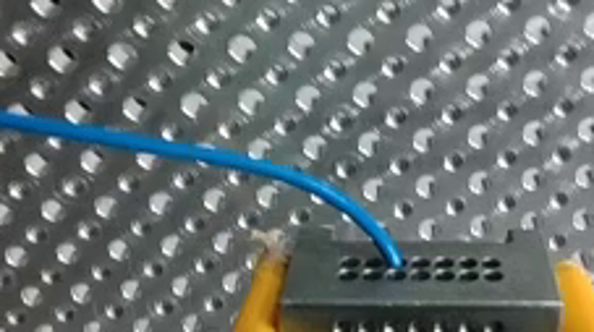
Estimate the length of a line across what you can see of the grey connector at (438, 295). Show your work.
Physical span: about 4.6 cm
Edge pixels: (276, 295), (561, 295)
Span in the image = 561 - 276 = 285 px
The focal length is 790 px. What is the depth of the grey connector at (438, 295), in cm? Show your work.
Distance from the camera = focal length * physical span / span in the image = 790 * 4.6 / 285 = 12.8 cm
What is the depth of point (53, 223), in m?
0.299
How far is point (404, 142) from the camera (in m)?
0.286
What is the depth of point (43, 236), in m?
0.304
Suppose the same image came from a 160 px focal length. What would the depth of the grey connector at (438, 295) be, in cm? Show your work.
Distance from the camera = focal length * physical span / span in the image = 160 * 4.6 / 285 = 2.6 cm
